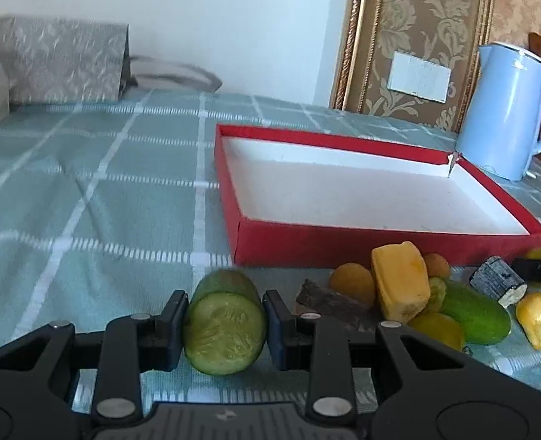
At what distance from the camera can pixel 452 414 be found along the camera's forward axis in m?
0.056

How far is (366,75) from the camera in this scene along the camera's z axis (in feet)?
2.439

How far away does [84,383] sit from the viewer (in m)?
0.130

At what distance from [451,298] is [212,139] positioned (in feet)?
1.042

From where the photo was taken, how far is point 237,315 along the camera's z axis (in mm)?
127

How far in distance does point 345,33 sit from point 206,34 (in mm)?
300

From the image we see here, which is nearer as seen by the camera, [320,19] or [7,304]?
[7,304]

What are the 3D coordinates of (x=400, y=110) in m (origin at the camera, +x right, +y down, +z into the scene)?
(0.311, -0.253, 0.807)

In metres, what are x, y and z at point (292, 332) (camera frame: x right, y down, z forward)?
(0.007, 0.034, 0.108)

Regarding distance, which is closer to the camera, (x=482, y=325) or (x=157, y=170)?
(x=482, y=325)

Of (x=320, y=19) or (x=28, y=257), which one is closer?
(x=28, y=257)

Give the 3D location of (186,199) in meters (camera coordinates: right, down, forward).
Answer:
(-0.067, -0.017, 0.290)

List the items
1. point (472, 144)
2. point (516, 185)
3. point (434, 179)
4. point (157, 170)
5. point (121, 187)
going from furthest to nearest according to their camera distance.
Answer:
point (472, 144) → point (516, 185) → point (434, 179) → point (157, 170) → point (121, 187)

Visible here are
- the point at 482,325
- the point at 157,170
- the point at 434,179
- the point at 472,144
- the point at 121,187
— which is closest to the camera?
the point at 482,325

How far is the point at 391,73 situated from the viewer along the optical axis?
758 millimetres

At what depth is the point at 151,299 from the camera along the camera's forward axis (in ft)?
0.618

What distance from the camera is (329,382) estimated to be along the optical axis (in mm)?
72

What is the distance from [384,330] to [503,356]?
0.535 feet

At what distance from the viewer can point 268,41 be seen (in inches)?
29.92

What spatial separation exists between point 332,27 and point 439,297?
2.369 ft

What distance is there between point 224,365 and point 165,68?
0.597 metres

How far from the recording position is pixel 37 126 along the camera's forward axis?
37.6 centimetres

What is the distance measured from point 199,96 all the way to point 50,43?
265 mm
